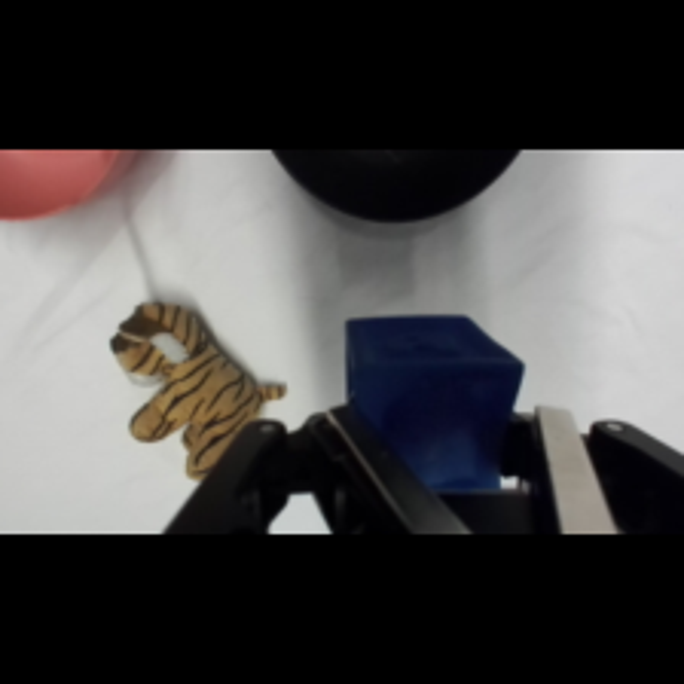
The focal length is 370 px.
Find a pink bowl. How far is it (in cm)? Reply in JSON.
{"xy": [35, 184], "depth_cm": 25.8}
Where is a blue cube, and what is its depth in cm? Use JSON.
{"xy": [441, 392], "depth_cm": 11.8}
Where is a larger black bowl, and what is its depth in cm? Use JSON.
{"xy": [389, 187], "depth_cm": 25.6}
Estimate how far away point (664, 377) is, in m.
0.323
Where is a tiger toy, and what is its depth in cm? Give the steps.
Position in the image: (206, 392)
Edges: (141, 438), (215, 345)
Size in pixels = sqrt((215 - 141)^2 + (438 - 345)^2) = 119 px
Actual size: about 8.4 cm
Distance = focal length * actual size / size in pixels = 370 * 8.4 / 119 = 26.1 cm
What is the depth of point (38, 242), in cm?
28.8
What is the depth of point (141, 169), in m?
0.273
